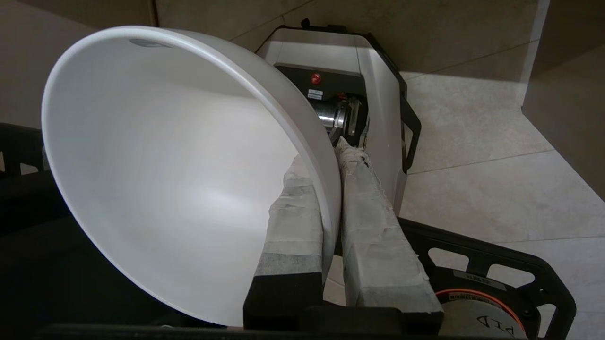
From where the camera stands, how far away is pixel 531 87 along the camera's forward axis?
796 millimetres

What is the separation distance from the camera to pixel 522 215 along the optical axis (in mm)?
1016

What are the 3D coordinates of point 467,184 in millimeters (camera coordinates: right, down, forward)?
(557, 46, 1036)

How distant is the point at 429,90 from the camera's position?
952 mm

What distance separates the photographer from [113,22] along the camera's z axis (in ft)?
3.375

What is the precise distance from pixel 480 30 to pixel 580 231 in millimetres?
727

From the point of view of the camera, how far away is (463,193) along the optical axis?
1.054 metres

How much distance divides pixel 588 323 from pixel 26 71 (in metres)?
2.014

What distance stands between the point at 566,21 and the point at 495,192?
543mm

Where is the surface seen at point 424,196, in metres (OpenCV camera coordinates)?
(0.438, 0.095, 1.110)

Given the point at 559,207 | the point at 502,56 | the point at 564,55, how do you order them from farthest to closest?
the point at 559,207, the point at 502,56, the point at 564,55

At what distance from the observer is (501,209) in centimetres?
103.3

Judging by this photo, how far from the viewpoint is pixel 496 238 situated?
107.6 cm

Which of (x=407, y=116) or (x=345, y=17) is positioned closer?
(x=407, y=116)

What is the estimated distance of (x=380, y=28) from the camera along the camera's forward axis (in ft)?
3.035

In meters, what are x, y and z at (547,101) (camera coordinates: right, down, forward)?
(0.552, -0.157, 0.684)

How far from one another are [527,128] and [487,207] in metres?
0.294

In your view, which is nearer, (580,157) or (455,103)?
(580,157)

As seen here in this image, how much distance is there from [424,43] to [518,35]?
0.238 metres

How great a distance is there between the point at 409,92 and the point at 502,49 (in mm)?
269

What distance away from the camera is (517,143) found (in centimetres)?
93.0

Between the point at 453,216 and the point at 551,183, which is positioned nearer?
the point at 551,183

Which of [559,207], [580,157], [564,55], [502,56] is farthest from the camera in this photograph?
[559,207]
